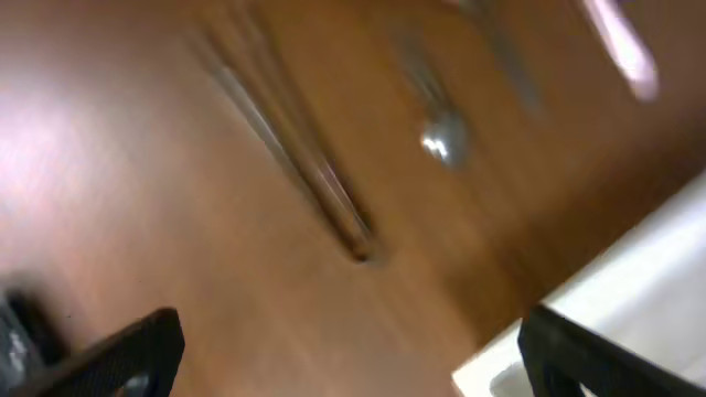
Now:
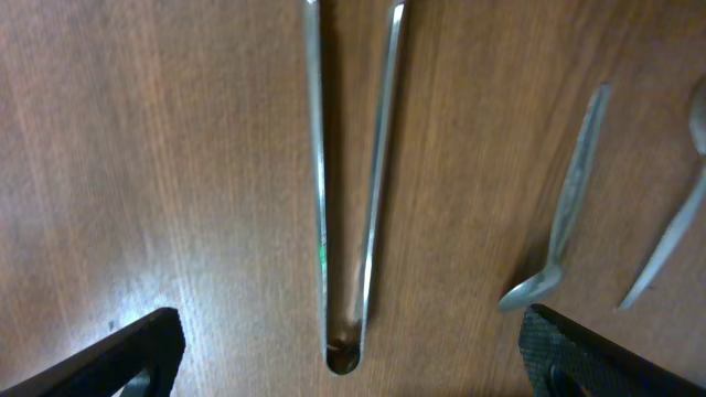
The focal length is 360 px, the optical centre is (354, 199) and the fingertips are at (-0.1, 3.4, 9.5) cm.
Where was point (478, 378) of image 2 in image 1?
[483, 224]
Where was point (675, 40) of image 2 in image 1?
out of view
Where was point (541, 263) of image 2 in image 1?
[434, 118]
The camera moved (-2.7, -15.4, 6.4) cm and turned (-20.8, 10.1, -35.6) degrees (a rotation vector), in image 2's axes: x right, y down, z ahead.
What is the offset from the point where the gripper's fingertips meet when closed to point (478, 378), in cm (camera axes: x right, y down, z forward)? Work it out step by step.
Same point in image 1: (483, 224)
Lens distortion: small
Corrected for the turn = (483, 224) rotated by (20.8, -10.1, 35.6) degrees = (421, 151)
Disparity in y = 151 - 378 = -227 px
Pixels from centre = 151 - 199 = -48 px
Depth = (focal length * move down - pixels from centre * move ahead) / disparity = (360 * (-15.4) - (-48) * 6.4) / (-227) = (-5544 - (-307.2)) / (-227) = -5236.8 / (-227) = 23.1 cm
Right of the camera: about 8.0 cm
Down from the camera: about 11.7 cm
From the fingertips = (right, down, depth) - fingertips = (8.0, 11.7, 23.1) - (-0.1, 3.4, 9.5) = (8.1, 8.3, 13.6) cm
Would closing now pinch that exact spot? no
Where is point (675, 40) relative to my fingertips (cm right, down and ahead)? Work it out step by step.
Same point in image 1: out of view, so can't triangulate
Depth by eye: about 16.2 cm
Right of the camera: about 14.7 cm
Down from the camera: about -7.3 cm
From the fingertips = (right, down, depth) - fingertips = (14.7, -7.3, 16.2) - (-0.1, 3.4, 9.5) = (14.8, -10.7, 6.7) cm
Would closing now pinch that exact spot? no
